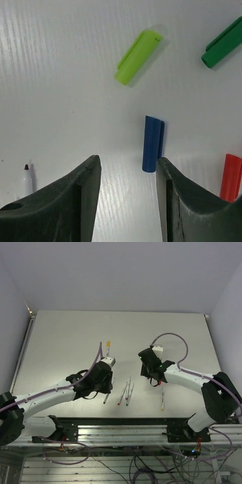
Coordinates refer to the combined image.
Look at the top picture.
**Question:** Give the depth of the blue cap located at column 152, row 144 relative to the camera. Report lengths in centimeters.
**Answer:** 18.1 cm

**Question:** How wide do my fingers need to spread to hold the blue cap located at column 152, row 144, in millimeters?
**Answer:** 14 mm

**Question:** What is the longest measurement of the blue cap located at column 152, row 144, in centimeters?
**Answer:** 4.1 cm

